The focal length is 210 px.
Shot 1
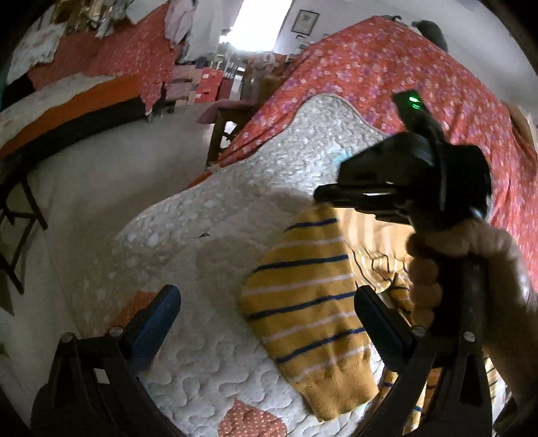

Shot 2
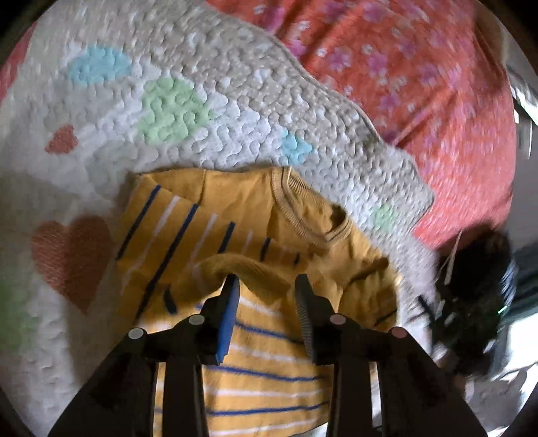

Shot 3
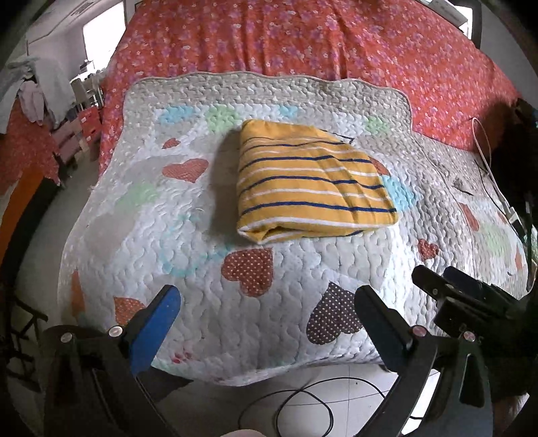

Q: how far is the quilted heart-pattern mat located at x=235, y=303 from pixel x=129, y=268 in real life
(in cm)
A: Roughly 15.2 cm.
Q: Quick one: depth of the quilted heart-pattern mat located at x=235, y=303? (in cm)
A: Somewhere near 21.8 cm.
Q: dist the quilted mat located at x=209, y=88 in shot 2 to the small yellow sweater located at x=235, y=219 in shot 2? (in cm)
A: roughly 15.6 cm
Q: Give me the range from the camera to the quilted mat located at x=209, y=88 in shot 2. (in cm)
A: Approximately 19.1 cm.
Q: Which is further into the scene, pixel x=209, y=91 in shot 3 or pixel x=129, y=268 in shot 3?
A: Pixel x=209, y=91 in shot 3 is more distant.
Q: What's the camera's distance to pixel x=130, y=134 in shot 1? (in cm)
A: I'd say 99.5 cm.
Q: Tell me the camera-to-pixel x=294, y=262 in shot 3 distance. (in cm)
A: 23.5 cm from the camera.
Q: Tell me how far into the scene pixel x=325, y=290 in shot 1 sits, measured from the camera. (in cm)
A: Roughly 18.8 cm from the viewpoint.
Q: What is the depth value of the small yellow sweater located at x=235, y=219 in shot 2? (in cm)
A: That's 21.8 cm.
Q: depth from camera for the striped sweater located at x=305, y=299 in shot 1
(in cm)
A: It's roughly 17.7 cm from the lens.
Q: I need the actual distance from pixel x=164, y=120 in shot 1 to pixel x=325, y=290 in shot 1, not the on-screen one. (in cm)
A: It comes to 156.2 cm.
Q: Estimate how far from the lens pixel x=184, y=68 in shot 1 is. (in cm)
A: It's about 103.8 cm away.
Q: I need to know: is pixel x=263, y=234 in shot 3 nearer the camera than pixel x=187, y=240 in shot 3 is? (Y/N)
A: Y
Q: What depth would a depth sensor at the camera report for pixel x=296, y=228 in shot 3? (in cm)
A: About 21.9 cm from the camera.
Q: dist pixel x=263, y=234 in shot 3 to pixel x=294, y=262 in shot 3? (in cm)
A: Somewhere around 5.1 cm.
